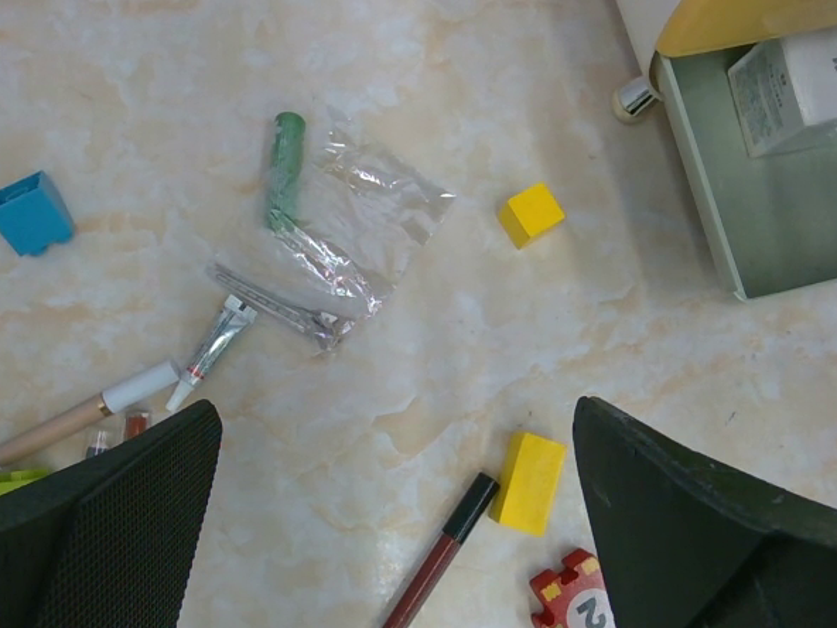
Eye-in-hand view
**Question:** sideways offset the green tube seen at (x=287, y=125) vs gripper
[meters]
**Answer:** 0.063 m to the left

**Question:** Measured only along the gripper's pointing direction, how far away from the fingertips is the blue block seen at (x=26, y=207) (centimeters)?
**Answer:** 17.7 cm

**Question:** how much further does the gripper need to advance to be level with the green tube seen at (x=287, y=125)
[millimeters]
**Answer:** 237 mm

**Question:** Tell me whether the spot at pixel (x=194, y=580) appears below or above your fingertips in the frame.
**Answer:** below

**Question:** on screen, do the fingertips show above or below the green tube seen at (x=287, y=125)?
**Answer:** below

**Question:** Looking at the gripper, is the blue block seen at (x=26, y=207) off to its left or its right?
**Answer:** left

